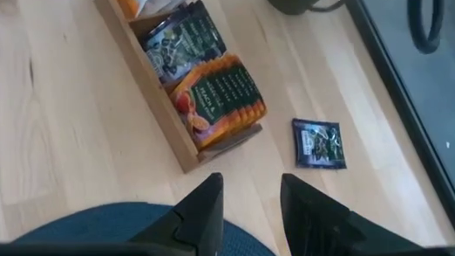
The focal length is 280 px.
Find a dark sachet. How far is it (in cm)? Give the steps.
Pixel: (318, 142)
Opposite edges: (319, 121), (319, 168)
Span in pixels = 168 − 121 = 47 px
Physical span ≈ 6.5 cm
Depth = focal length × physical span ÷ span in pixels = 280 × 6.5 ÷ 47 = 38.7 cm
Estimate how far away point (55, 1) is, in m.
0.312
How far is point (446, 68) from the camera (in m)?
2.125
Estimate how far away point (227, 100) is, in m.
0.265
